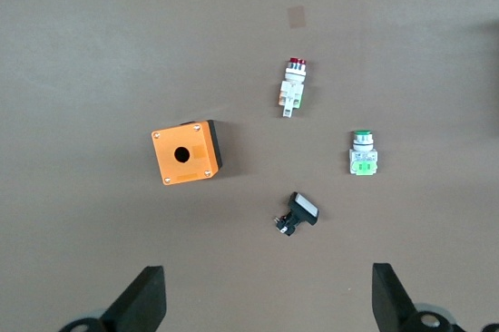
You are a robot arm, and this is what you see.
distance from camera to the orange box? 480 millimeters
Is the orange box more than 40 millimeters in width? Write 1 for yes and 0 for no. 1
